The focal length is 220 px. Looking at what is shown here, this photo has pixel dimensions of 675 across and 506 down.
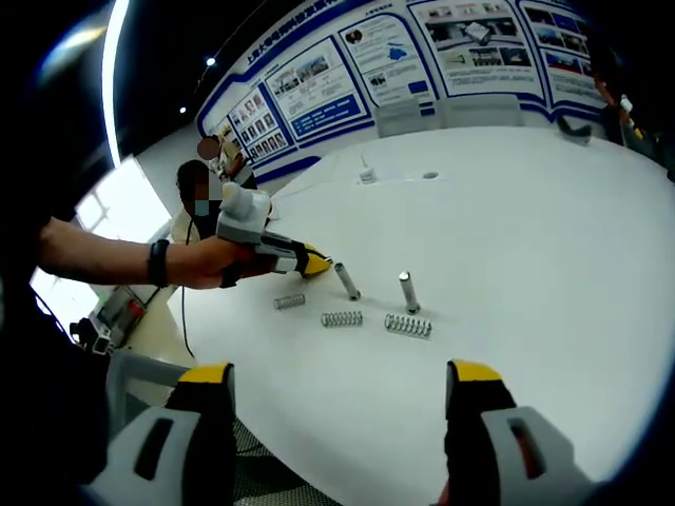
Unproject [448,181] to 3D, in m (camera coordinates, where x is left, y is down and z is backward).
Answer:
(-0.237, -0.175, -0.427)

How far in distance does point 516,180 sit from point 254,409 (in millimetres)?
598

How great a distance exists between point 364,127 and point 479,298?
2414 mm

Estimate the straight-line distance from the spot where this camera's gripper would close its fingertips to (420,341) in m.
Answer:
0.12

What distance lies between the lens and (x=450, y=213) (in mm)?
344

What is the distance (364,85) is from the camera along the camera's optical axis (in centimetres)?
170.7

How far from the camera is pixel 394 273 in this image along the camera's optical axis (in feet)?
0.97

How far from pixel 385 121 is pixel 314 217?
1.71 metres

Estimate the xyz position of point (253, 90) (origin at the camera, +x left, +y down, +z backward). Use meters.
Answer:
(1.221, -2.382, -2.227)

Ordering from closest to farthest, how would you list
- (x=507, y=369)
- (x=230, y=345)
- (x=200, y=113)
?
1. (x=507, y=369)
2. (x=230, y=345)
3. (x=200, y=113)

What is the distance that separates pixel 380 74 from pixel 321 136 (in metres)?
1.13

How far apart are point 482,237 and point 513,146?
49.5 cm

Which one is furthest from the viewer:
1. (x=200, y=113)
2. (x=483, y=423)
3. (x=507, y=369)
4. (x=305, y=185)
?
(x=200, y=113)

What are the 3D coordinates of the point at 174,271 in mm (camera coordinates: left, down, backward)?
(222, 14, -235)

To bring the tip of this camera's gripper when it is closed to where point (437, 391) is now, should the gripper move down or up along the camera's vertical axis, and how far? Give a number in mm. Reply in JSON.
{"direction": "down", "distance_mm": 56}

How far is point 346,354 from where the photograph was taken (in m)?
0.23

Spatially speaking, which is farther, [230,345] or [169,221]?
[169,221]

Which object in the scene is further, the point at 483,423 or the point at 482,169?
the point at 482,169

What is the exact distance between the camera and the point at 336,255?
0.38 meters

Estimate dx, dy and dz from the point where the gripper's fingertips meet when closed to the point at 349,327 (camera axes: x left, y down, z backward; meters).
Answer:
(-0.006, 0.018, -0.133)

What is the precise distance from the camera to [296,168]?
3.04 m

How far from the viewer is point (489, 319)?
18.7cm

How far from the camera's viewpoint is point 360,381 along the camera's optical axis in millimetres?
200

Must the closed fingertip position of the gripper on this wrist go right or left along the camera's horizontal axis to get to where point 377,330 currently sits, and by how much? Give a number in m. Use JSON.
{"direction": "right", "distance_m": 0.036}

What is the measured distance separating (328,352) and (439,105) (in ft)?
3.53

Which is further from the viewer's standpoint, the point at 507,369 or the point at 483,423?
the point at 507,369

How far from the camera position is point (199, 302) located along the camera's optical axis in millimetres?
472
